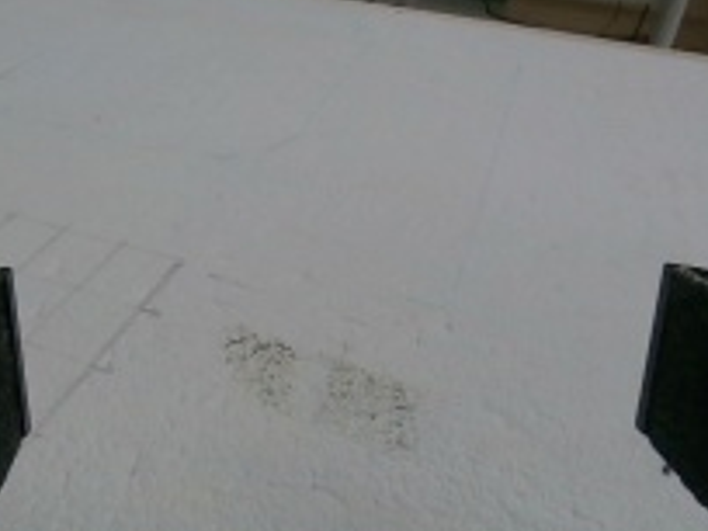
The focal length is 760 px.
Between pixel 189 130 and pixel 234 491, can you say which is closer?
pixel 234 491

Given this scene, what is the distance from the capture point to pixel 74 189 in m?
0.238

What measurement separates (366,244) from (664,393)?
137 mm

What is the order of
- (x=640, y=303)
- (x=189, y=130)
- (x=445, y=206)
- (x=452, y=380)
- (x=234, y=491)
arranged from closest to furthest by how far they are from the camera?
(x=234, y=491) → (x=452, y=380) → (x=640, y=303) → (x=445, y=206) → (x=189, y=130)

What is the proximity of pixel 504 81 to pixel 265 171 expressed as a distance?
5.52 inches

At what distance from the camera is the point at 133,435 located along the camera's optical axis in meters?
0.158

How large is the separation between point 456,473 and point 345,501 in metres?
0.025

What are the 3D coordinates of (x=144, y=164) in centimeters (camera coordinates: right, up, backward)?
(-7.3, 3.5, -25.6)

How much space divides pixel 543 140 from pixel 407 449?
17.1cm

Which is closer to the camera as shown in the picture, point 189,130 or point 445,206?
point 445,206

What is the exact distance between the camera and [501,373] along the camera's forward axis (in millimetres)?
189

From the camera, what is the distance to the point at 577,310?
0.213 metres

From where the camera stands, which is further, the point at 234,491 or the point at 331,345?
the point at 331,345

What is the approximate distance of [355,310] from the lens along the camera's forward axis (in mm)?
203

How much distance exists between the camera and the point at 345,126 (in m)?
0.294

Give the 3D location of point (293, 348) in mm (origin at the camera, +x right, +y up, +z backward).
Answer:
(-16, -21, -187)

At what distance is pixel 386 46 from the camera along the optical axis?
0.373 meters

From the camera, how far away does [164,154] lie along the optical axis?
26.3cm

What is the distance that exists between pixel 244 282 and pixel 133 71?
0.524 feet

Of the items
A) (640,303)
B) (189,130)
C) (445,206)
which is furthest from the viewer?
(189,130)

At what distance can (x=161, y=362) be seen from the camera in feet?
0.583

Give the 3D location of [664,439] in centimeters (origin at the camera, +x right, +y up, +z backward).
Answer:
(3.8, -2.1, -9.8)

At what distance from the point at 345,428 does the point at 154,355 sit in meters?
0.050
